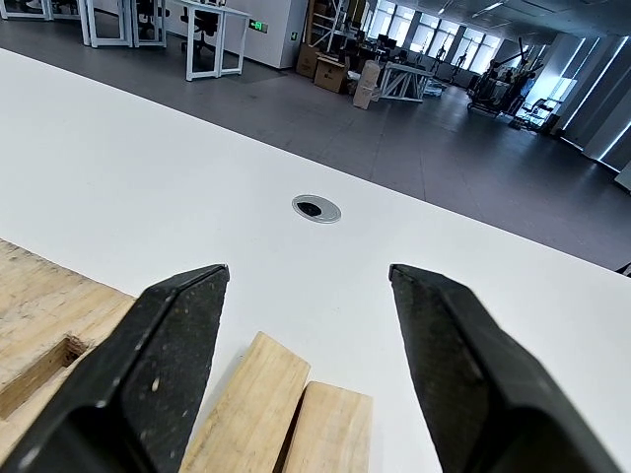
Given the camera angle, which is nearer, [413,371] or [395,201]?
[413,371]

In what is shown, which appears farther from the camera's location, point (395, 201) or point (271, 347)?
point (395, 201)

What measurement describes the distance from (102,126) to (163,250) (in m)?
0.244

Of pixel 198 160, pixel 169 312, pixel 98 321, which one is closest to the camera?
pixel 169 312

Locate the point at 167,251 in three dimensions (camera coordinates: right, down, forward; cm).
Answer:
(-11.1, -0.3, 23.2)

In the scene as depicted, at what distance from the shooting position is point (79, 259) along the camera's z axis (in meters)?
0.205

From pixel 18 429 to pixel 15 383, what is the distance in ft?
0.067

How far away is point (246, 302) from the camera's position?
0.702ft

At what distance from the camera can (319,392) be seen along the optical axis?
151 mm

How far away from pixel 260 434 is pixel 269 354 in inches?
1.53

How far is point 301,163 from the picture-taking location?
429mm

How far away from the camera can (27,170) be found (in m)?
0.264

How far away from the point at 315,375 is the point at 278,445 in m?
0.057

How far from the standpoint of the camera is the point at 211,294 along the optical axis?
88 mm

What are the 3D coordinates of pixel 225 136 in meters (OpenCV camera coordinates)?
(-0.124, -0.172, 0.433)

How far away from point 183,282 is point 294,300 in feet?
0.508

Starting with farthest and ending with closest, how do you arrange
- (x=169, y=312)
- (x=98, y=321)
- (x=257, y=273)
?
(x=257, y=273), (x=98, y=321), (x=169, y=312)

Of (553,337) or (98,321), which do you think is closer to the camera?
(98,321)

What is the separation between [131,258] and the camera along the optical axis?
217 mm

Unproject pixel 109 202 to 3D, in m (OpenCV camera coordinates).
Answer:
(-0.174, -0.046, 0.260)

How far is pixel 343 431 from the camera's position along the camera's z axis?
0.140 metres

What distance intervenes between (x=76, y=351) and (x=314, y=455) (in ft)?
0.391

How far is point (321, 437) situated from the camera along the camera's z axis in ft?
0.446
